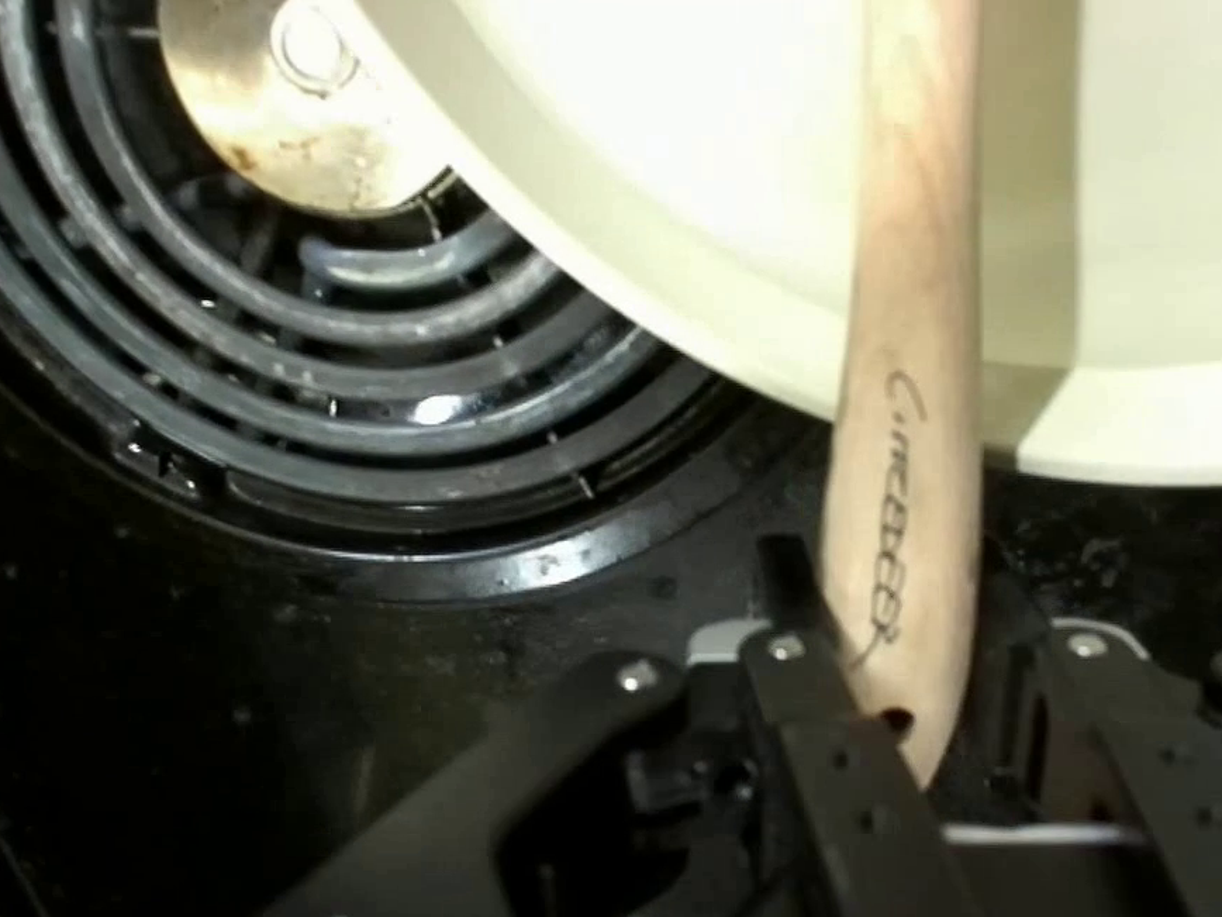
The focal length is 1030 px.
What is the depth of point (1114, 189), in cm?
17.9
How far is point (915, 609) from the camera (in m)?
0.14
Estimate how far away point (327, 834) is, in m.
0.28
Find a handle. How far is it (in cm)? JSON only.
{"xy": [900, 497], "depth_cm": 14.1}
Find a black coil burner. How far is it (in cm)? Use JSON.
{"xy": [362, 382], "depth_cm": 21.3}
